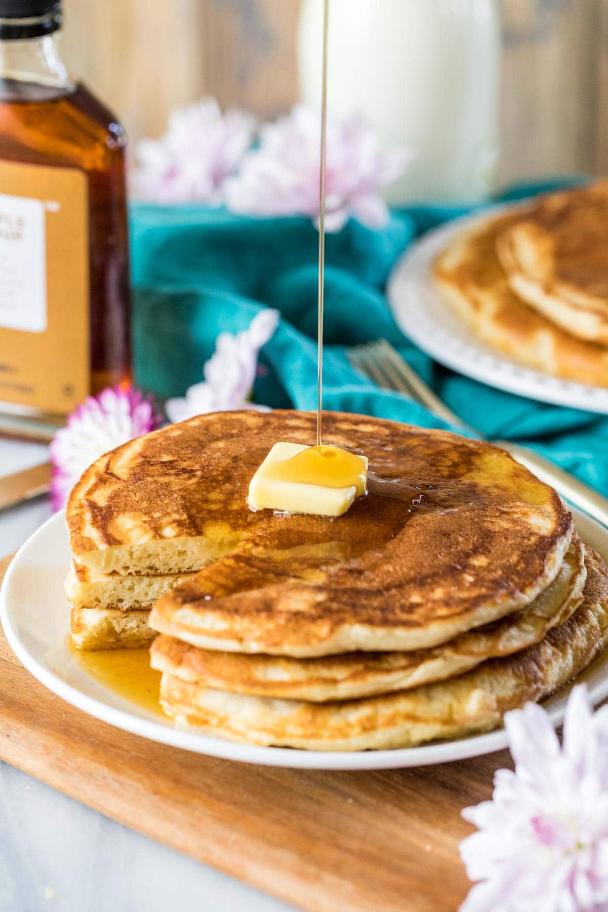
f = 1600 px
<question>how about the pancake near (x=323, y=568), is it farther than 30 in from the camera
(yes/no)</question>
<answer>No.</answer>
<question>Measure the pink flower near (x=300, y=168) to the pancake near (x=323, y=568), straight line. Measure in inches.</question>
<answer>Approximately 13.6 in.</answer>
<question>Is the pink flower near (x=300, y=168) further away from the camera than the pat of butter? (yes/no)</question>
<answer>Yes.</answer>
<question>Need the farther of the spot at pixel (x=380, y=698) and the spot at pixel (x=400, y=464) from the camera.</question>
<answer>The spot at pixel (x=400, y=464).</answer>
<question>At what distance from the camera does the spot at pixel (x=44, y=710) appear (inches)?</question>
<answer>Approximately 17.0 in.</answer>
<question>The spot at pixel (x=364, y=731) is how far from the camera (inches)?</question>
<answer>Approximately 15.1 in.</answer>
